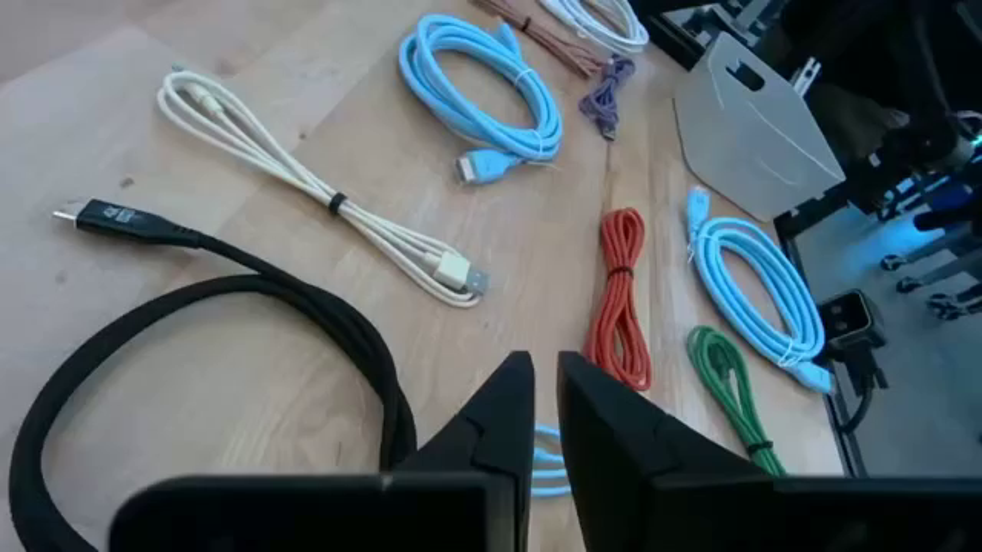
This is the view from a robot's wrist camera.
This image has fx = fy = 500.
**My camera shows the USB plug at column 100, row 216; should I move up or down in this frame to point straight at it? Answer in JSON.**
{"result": "up"}

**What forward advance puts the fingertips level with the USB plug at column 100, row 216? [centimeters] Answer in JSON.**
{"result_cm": 7.6}

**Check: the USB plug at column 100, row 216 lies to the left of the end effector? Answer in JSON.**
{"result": true}

